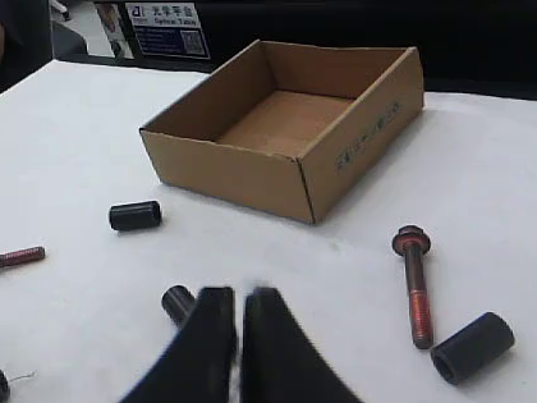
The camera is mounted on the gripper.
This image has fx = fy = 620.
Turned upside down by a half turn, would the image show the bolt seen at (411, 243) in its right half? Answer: No.
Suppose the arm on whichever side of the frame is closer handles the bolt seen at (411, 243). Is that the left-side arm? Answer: No.
